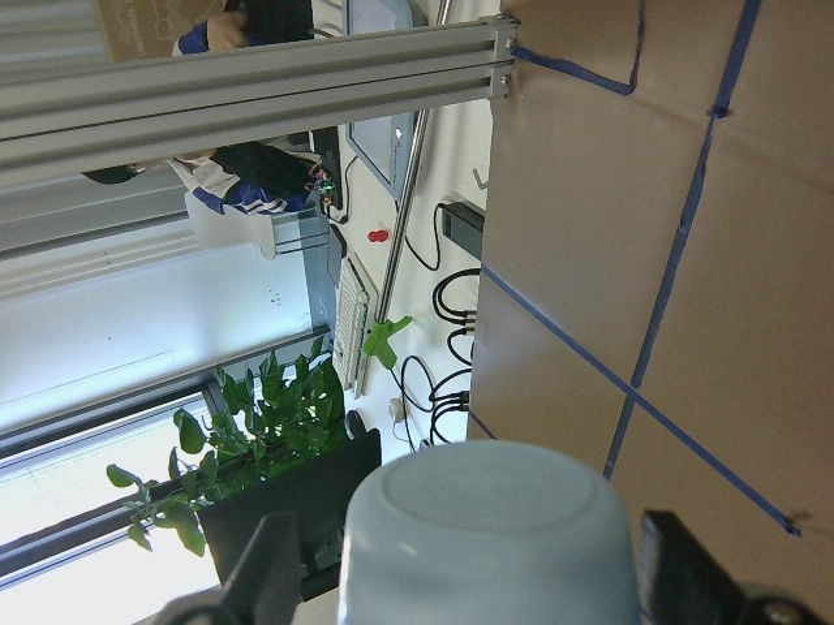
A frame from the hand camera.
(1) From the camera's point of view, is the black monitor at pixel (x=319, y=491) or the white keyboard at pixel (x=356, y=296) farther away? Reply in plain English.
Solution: The white keyboard, by depth.
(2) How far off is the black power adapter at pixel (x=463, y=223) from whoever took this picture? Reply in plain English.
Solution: Estimated at 31.8 in.
